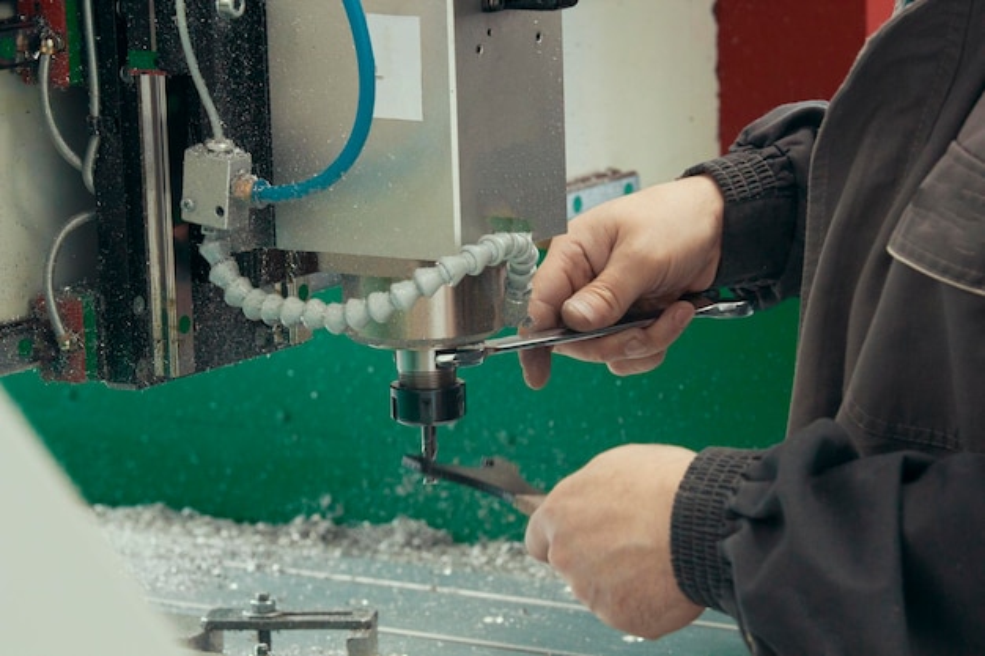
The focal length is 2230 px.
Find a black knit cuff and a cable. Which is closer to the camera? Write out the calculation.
Black knit cuff: pixel (705, 523), depth: about 150.4 cm
Cable: pixel (51, 276), depth: about 168.8 cm
Comparison: 150.4 < 168.8
Closer to the camera: black knit cuff
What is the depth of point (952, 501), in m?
1.418
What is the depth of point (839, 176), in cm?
165.1
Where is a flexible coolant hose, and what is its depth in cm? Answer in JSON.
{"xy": [376, 299], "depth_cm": 162.3}
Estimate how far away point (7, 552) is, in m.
1.060
